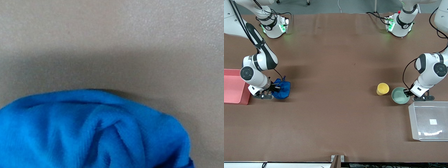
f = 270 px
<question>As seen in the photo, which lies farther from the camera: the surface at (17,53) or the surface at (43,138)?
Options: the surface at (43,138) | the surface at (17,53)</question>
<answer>the surface at (17,53)</answer>
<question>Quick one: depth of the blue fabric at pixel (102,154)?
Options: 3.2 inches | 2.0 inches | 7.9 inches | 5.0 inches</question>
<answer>5.0 inches</answer>
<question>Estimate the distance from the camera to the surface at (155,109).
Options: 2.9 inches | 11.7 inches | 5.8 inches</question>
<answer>5.8 inches</answer>
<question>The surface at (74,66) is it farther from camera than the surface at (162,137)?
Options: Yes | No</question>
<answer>Yes</answer>
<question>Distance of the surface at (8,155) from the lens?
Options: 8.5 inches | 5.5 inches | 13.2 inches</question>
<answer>5.5 inches</answer>
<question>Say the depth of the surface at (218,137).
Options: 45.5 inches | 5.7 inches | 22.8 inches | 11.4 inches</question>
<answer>5.7 inches</answer>
